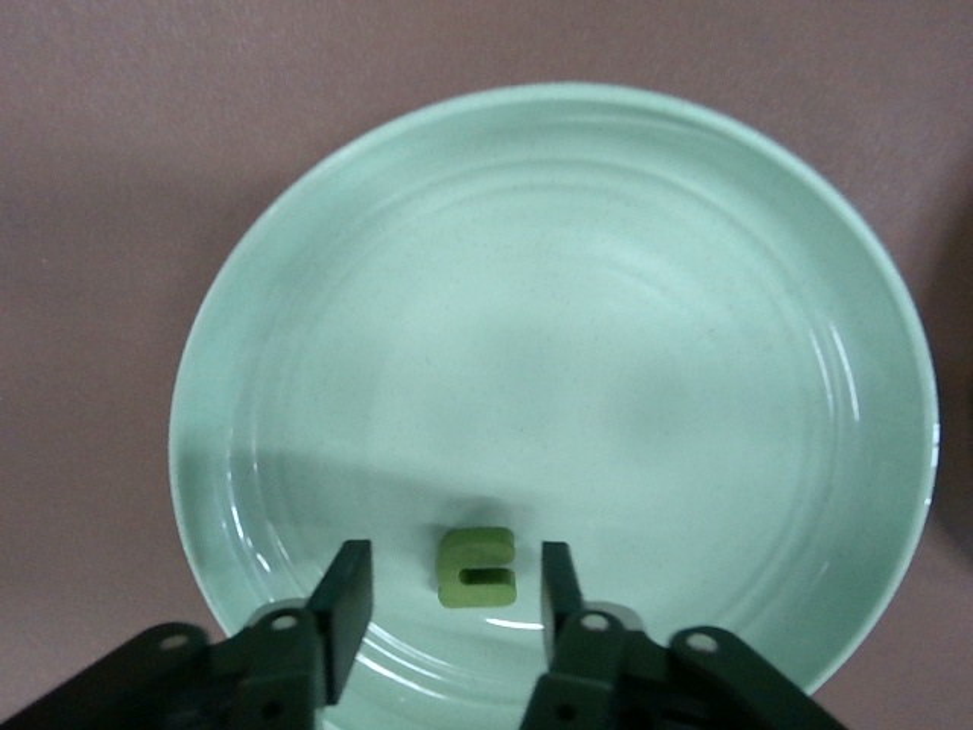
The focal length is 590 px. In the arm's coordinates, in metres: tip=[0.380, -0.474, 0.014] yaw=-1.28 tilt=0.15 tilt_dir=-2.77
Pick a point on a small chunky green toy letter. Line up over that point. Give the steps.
Small chunky green toy letter: pixel (475, 568)
Going straight down, the gripper lands at: (456, 572)
Offset right in the image ~ 0.006 m
Offset up in the image ~ 0.001 m
Image right, in the arm's axes = (cos(yaw), sin(yaw)) = (cos(-1.28), sin(-1.28)) = (0.287, -0.958)
Image up, in the arm's axes = (-sin(yaw), cos(yaw)) = (0.958, 0.287)
Move = offset right * image right + offset up * image up = 0.006 * (0.287, -0.958) + 0.001 * (0.958, 0.287) = (0.003, -0.005) m
Target = tip + move = (0.380, -0.474) + (0.003, -0.005) = (0.383, -0.479) m
Distance to move = sqrt(0.003**2 + (-0.005)**2) = 0.006 m
Lined up to begin with (within 0.02 m)? 0.006 < 0.02, so yes
